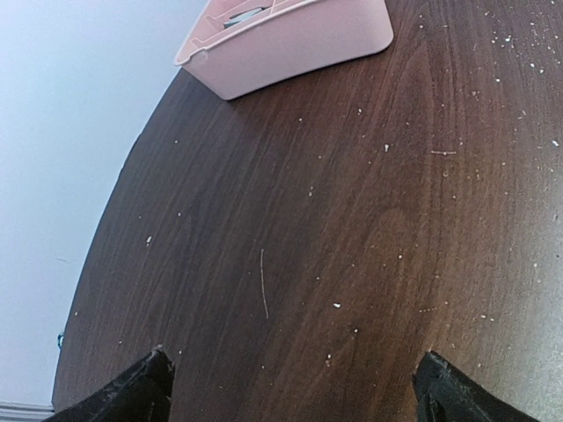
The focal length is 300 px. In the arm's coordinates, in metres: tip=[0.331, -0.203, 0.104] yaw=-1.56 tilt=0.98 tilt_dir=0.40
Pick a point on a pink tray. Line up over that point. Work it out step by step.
Pink tray: pixel (296, 37)
Spot straight below the gripper: (365, 363)
Error right in the picture ≈ -0.016 m
Error up in the picture ≈ 0.267 m
Picture right, in the arm's axes = (cos(yaw), sin(yaw)) = (cos(-1.56), sin(-1.56)) = (0.011, -1.000)
Picture up, in the arm's axes = (-sin(yaw), cos(yaw)) = (1.000, 0.011)
Move = error right · picture right + error up · picture up = -0.016 · (0.011, -1.000) + 0.267 · (1.000, 0.011) = (0.267, 0.019) m
Target = tip + move = (0.331, -0.203) + (0.267, 0.019) = (0.598, -0.184) m
Length of the move = √(0.267² + 0.019²) = 0.268 m
Lined up before the move (within 0.02 m)? 0.268 ≥ 0.02, so no
